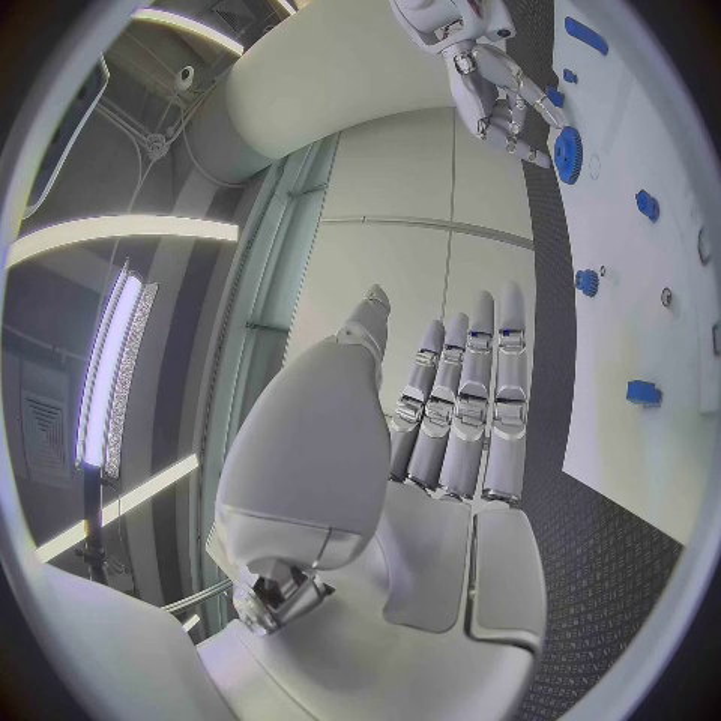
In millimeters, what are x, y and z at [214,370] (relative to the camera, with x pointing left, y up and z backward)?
(1251, -37, -1448)

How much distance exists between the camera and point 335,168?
110.8cm

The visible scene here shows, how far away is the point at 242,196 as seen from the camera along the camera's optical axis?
1.545 metres

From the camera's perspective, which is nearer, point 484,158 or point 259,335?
point 484,158

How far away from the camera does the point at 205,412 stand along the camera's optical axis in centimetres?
140.7

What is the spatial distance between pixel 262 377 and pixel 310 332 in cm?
92.4

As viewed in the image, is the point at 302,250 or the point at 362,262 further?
the point at 302,250

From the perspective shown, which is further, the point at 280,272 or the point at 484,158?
the point at 280,272

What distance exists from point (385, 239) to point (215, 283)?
1.464m

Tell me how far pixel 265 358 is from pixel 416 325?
4.643 feet

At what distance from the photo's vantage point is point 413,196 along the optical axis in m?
0.908

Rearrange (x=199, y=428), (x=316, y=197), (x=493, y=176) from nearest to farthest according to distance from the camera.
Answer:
1. (x=493, y=176)
2. (x=199, y=428)
3. (x=316, y=197)

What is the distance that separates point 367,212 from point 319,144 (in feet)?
5.091

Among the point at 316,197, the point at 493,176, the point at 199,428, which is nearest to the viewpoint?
the point at 493,176

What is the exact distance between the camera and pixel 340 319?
3.321ft

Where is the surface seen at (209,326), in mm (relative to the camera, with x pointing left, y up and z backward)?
(1262, 251, -1390)

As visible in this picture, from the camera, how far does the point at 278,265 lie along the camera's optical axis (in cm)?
176.1

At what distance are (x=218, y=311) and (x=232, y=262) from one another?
13.61 inches

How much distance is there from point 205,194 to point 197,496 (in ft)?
7.519

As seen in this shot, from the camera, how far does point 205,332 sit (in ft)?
4.619

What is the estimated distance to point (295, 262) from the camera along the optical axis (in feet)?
5.524

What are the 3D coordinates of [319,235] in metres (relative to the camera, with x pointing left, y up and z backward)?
(0.262, 0.619, -1.107)

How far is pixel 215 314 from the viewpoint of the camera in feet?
4.509
